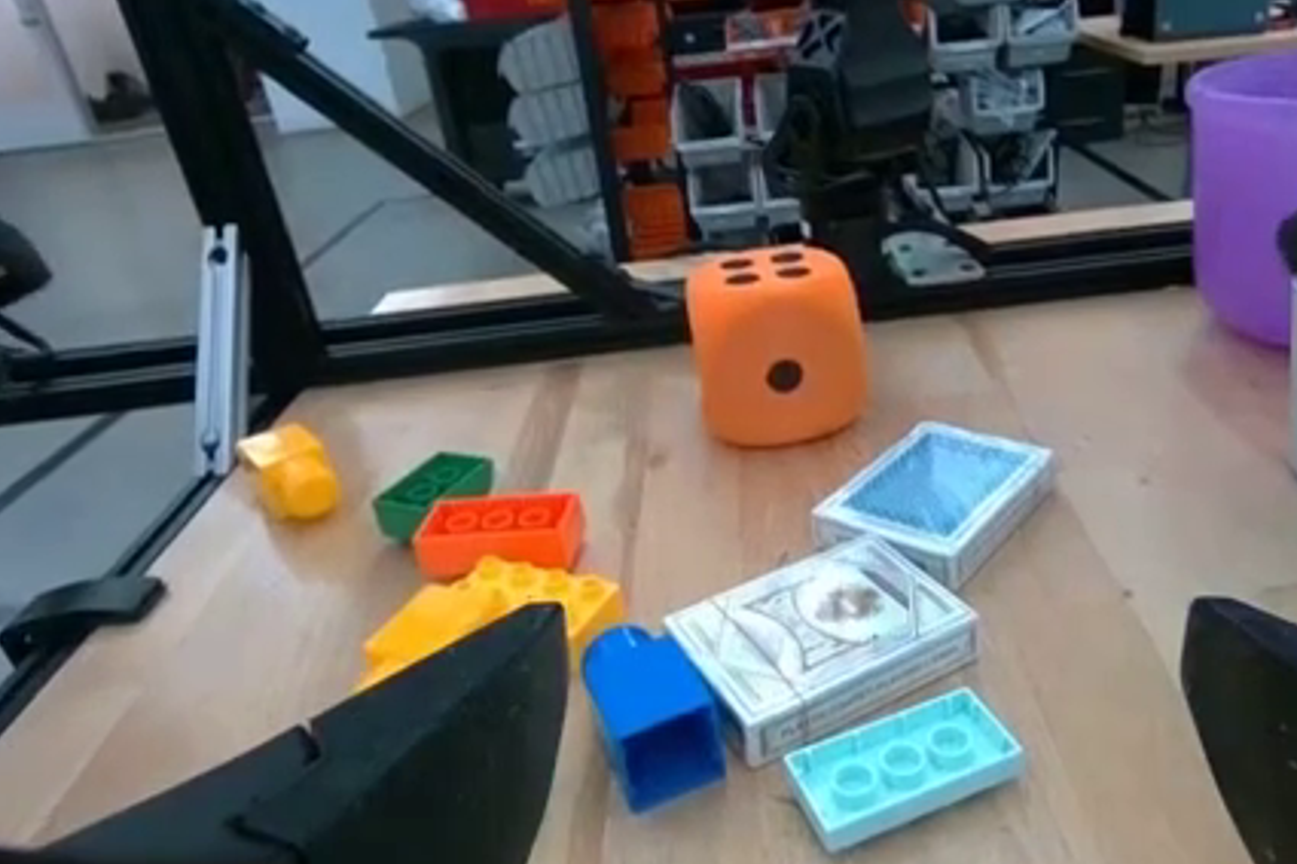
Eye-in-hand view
### Suppose a half-photo thumbnail must exclude the green brick at pixel 453,477. Which half, right or left, should it show?
right

### Sorting the smaller blue brick at pixel 642,679 and the green brick at pixel 453,477 by pixel row counted from the top, smallest first, which ends up first in the list: the smaller blue brick at pixel 642,679 or the green brick at pixel 453,477?
the green brick

### Suppose the green brick at pixel 453,477 were placed in the smaller blue brick at pixel 642,679's spot. Would it appear smaller in the camera image than it does now?
no

### In pixel coordinates where y counts downward from the top row, which of the smaller blue brick at pixel 642,679 or the green brick at pixel 453,477 has the smaller y value?
the green brick

